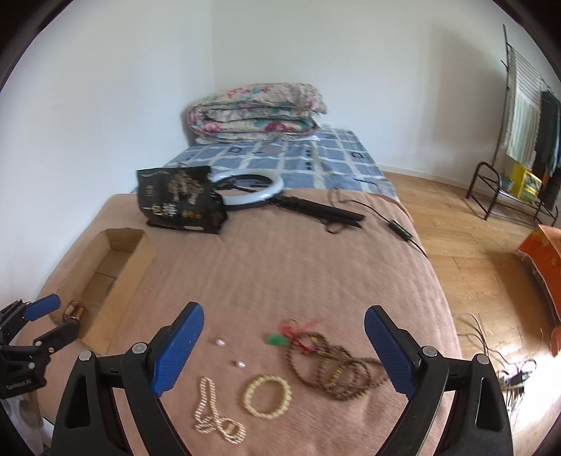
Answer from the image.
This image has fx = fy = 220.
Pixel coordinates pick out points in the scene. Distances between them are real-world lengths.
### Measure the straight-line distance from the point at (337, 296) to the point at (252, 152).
around 80.3 centimetres

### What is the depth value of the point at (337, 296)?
around 33.8 centimetres

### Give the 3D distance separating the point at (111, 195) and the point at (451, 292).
around 143.0 centimetres

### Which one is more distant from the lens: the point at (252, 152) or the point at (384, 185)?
the point at (252, 152)

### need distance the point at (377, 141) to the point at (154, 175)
around 157.1 centimetres

